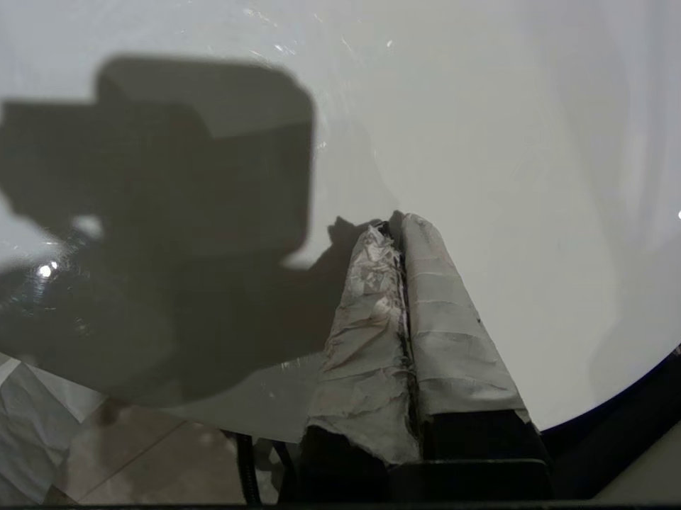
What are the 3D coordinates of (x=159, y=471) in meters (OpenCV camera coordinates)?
(-0.238, 0.284, 0.605)

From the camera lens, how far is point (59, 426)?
0.461m

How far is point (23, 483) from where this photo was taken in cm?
39.6

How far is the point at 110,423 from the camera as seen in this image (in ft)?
1.885

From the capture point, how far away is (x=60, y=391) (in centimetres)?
48.4

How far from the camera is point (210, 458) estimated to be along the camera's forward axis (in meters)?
0.623

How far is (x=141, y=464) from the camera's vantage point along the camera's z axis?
23.49 inches

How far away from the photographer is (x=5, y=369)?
52.1 centimetres

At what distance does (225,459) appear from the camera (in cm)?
63.1

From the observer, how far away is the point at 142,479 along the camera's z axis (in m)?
0.601
